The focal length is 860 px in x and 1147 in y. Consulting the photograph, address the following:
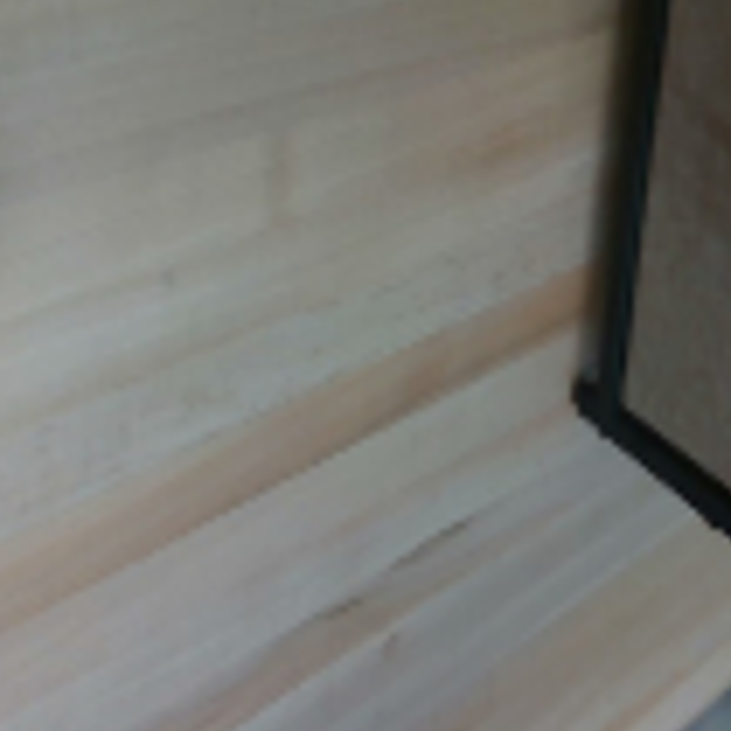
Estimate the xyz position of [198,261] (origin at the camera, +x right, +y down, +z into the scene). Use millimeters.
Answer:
(-79, -37, 403)

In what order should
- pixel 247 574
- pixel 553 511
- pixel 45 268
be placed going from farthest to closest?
pixel 553 511 > pixel 247 574 > pixel 45 268

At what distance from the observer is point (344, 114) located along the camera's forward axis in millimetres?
428

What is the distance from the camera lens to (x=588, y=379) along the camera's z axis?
597 millimetres

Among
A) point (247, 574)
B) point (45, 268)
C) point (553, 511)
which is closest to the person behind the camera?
point (45, 268)

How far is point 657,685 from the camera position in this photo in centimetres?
78.4

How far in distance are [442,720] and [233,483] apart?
24.8 centimetres

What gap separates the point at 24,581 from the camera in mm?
396

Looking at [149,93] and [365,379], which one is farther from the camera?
[365,379]

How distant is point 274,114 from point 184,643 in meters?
0.21

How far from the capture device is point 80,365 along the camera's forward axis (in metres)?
0.38

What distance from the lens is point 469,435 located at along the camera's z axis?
54.8 cm

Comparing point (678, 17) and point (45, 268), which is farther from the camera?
point (678, 17)

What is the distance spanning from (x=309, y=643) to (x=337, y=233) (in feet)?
0.63

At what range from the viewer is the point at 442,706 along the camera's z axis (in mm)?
609

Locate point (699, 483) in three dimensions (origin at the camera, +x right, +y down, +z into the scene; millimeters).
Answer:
(200, 53, 524)

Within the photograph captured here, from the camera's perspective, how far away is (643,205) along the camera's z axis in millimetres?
523

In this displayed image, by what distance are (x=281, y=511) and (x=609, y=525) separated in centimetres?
30.3

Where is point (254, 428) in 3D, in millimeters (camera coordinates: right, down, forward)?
(-58, 25, 448)

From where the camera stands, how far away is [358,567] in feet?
1.71

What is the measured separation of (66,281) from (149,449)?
78 millimetres

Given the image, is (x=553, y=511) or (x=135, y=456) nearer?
(x=135, y=456)

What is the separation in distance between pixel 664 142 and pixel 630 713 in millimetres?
423
